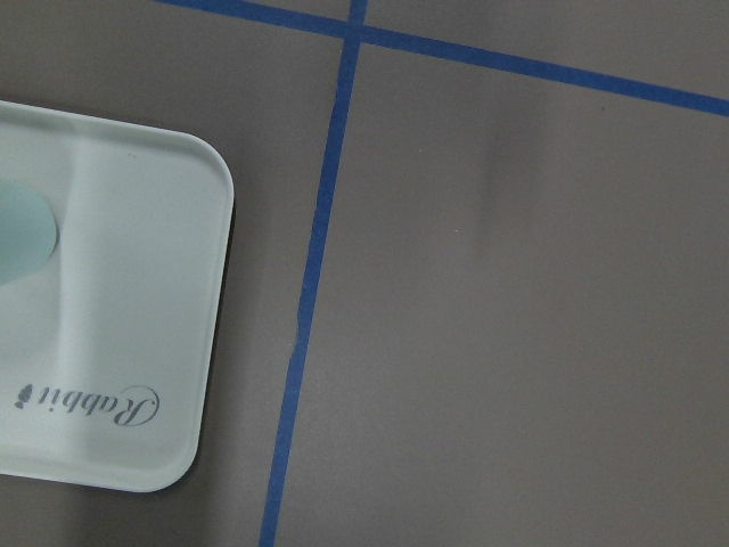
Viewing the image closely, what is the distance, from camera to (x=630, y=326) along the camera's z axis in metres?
0.351

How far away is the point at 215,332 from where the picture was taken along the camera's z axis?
33.4 cm

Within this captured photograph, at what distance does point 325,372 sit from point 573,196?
7.74 inches

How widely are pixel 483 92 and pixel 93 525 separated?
37.5 centimetres

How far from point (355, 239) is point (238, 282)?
79 mm

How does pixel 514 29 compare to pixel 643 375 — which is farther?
pixel 643 375

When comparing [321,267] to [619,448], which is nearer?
[321,267]

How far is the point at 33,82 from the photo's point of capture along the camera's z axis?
0.313m

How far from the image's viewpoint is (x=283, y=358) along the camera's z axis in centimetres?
33.9

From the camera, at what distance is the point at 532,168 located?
33.6cm

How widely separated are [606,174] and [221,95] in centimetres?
24.8

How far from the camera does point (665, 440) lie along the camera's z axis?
1.183 feet

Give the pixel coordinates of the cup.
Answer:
(22, 234)

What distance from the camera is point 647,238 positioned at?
1.132ft

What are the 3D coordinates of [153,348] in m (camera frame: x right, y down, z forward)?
(-0.133, 0.048, 0.331)

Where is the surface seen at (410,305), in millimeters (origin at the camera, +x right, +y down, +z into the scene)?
(30, 22, 341)

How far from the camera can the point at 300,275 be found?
0.334 meters
